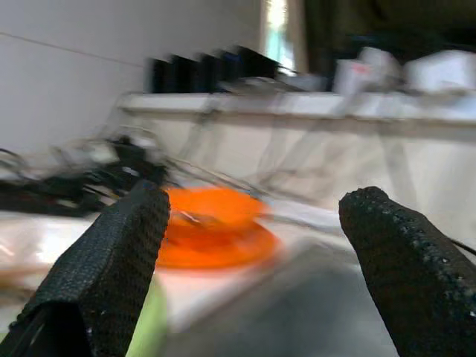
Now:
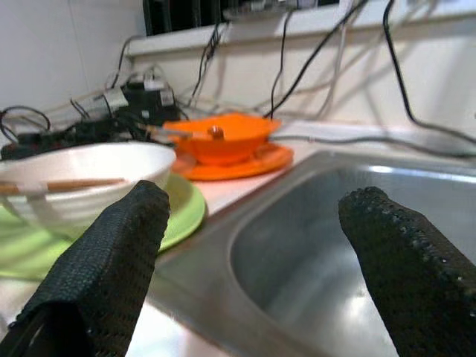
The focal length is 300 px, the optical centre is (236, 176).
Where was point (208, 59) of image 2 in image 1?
[203, 124]
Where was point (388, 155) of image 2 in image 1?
hidden
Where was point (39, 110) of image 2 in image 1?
[19, 154]
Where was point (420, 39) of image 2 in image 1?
[417, 138]
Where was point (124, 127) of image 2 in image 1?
[102, 183]
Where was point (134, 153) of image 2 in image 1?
hidden
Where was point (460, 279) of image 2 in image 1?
on the gripper
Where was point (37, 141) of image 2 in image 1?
[4, 189]
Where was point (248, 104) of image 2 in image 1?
[238, 175]
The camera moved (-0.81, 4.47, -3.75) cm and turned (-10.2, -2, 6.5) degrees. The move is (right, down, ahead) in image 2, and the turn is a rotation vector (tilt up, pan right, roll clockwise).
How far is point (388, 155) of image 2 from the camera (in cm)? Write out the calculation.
Match in image 1: hidden, so can't triangulate
Estimated depth: about 48.5 cm
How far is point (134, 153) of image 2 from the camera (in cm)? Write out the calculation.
Match in image 1: hidden, so can't triangulate
Estimated depth: about 34.8 cm
